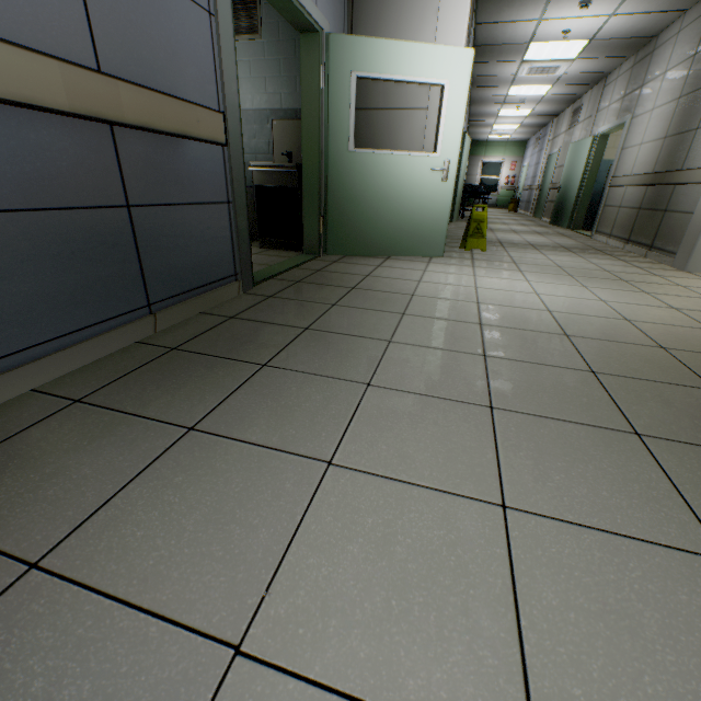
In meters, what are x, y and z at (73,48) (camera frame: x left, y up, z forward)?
(1.06, 1.16, 1.35)

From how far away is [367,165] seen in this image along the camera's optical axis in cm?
376

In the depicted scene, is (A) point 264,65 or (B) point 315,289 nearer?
(B) point 315,289

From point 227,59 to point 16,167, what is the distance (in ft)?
4.88

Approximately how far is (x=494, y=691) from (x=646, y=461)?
3.03 ft

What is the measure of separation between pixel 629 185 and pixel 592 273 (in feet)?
11.4

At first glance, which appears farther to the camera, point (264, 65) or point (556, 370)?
point (264, 65)

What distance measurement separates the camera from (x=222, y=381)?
4.86 ft

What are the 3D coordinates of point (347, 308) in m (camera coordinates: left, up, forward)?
(0.02, 0.29, 2.45)

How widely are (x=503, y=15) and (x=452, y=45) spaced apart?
3.05 metres

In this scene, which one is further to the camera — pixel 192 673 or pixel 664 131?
pixel 664 131

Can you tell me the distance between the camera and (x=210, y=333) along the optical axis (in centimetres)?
194

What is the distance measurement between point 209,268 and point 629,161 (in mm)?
7604

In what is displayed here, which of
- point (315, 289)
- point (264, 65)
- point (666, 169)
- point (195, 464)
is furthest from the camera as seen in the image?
point (666, 169)

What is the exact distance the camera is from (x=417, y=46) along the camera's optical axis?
339cm

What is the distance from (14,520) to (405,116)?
469 centimetres

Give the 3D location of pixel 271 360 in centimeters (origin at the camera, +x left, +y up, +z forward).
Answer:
(38, -5, 167)

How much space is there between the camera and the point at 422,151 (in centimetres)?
414

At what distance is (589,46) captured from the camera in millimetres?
6457

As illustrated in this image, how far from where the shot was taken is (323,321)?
2189 millimetres

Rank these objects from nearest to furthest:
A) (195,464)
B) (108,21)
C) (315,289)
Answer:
(195,464), (108,21), (315,289)

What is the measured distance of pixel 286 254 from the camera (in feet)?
13.8

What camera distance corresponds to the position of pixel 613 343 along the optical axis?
205cm
